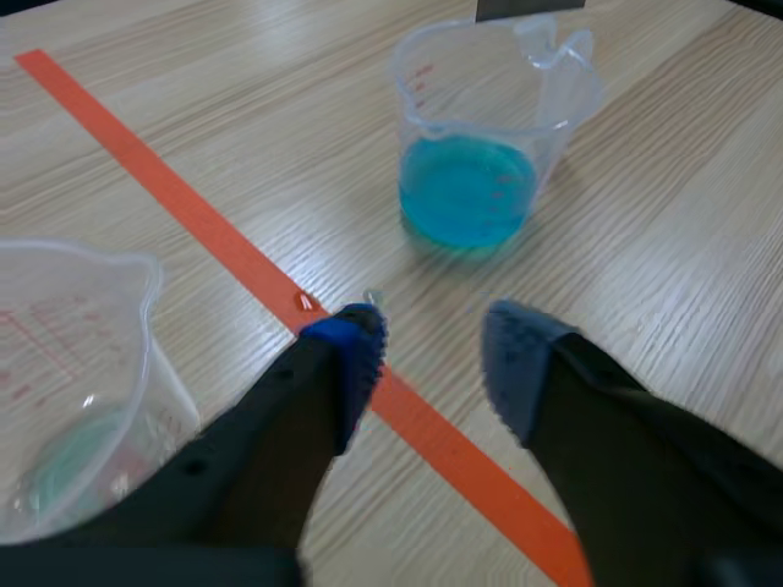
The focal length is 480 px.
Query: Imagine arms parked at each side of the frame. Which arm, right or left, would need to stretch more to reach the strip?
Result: left
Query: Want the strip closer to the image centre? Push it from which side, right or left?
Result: right
